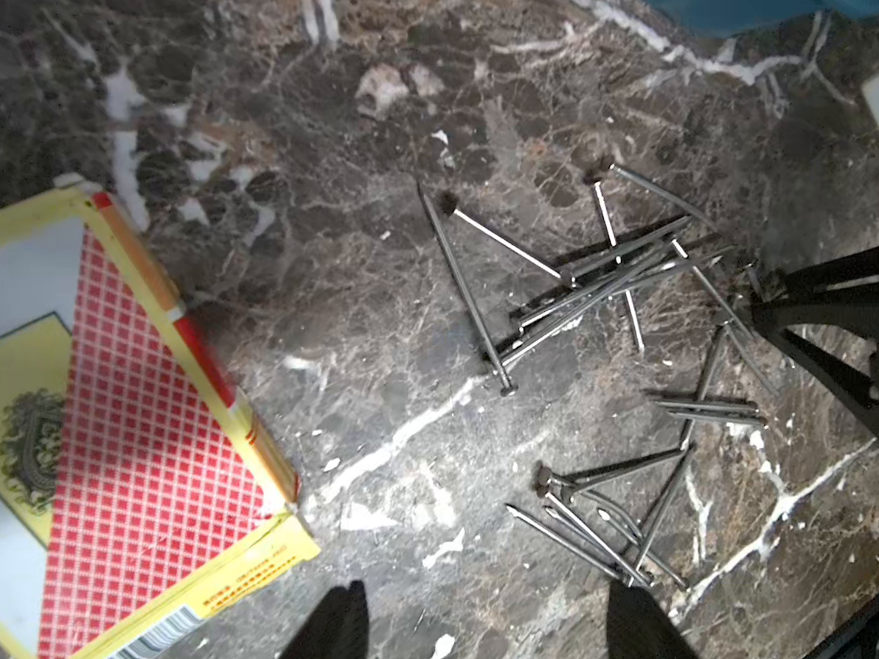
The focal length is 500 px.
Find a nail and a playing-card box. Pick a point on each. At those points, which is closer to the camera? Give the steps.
Nail: at (431, 209), depth ≈ 16.2 cm
Playing-card box: at (18, 406), depth ≈ 10.9 cm
Depths: 10.9 < 16.2
Closer to the camera: playing-card box
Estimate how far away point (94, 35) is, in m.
0.120
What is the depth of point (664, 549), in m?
0.243
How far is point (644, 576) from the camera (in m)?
0.234
